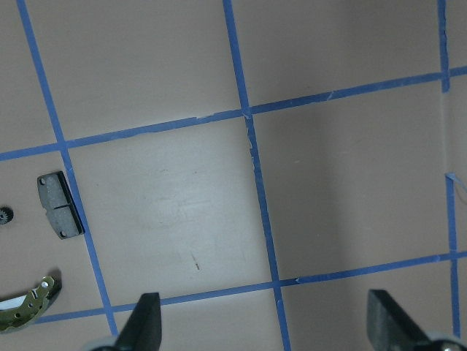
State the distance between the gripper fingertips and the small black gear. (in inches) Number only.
17.0

